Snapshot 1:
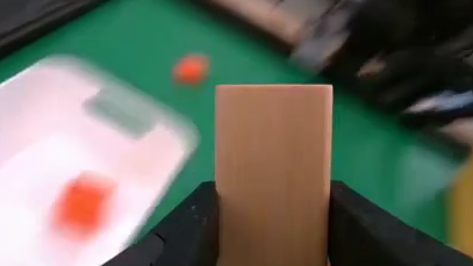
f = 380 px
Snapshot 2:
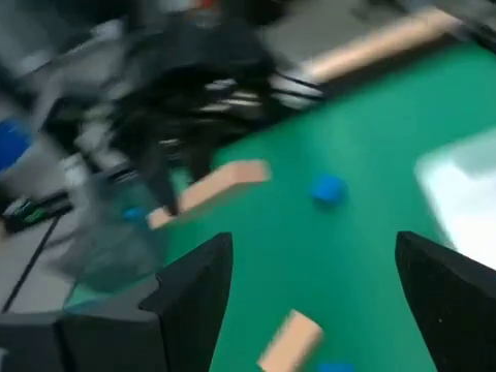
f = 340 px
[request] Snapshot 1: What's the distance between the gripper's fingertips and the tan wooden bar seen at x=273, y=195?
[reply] Something like 0.016 m.
